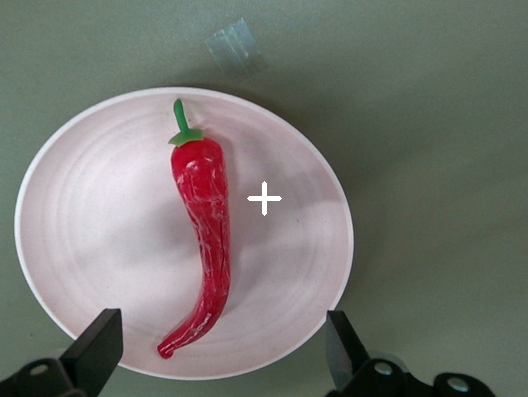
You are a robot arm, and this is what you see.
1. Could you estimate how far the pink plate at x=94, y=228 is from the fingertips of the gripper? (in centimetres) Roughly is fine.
roughly 10 cm
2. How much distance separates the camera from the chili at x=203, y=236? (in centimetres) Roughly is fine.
roughly 19 cm
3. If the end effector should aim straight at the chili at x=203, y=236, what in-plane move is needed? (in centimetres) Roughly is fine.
1 cm left, then 3 cm up
